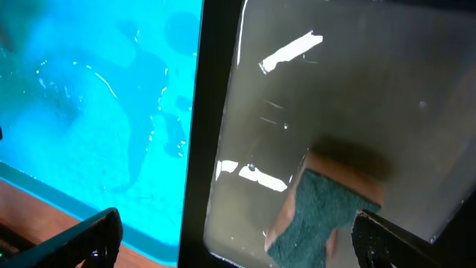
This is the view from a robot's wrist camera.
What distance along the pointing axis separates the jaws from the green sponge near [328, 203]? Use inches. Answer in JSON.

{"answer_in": 2.3}

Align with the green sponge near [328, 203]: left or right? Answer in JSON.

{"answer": "right"}

